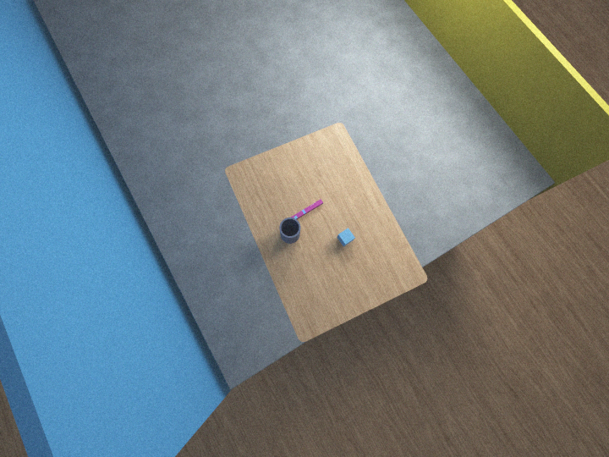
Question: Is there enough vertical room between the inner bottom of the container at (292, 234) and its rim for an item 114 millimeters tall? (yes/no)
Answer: no

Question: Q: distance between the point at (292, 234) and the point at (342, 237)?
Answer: 150 millimeters

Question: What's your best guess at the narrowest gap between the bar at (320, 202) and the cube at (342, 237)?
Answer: 109 millimeters

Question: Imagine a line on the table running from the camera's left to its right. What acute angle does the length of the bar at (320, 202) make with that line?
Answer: 33 degrees

